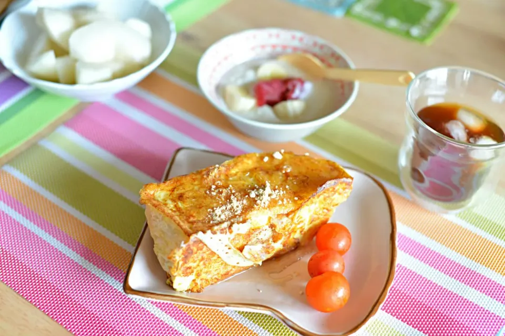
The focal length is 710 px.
whats closer to the camera the sliced fruit chunk at pixel (x=93, y=42) or the french toast at pixel (x=239, y=214)
A: the french toast B: the sliced fruit chunk
=> A
Quick check: the french toast at pixel (x=239, y=214) wider than 40 mm?
A: No B: Yes
=> B
What's the minimum gripper opening that fits around the banana slice at pixel (x=238, y=98)?
A: 11 mm B: 24 mm
=> B
In the actual world, the french toast at pixel (x=239, y=214) is how far from the sliced fruit chunk at pixel (x=93, y=42)?
A: 109 mm B: 273 mm C: 173 mm D: 433 mm
=> C
Estimate the actual length of the bowl with red polka dot rim at pixel (x=268, y=51).
A: 171 mm B: 119 mm
=> B
